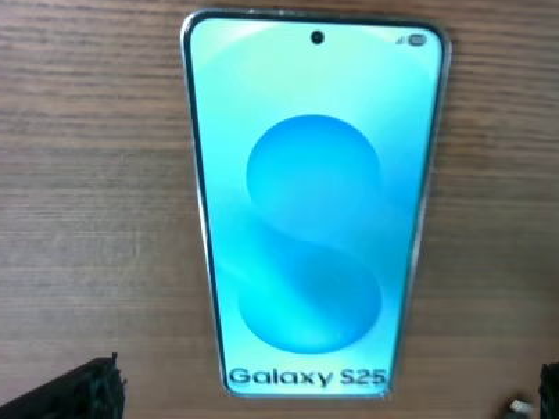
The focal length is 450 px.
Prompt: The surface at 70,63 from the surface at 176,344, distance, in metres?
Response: 0.108 metres

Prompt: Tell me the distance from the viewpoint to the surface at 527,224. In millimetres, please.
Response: 150 millimetres

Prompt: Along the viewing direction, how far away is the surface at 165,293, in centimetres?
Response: 17.2 centimetres

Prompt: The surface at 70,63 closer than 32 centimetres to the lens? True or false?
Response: true

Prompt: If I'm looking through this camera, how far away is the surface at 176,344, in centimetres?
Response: 18.4 centimetres

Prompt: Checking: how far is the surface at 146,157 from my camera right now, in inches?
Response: 5.8 inches

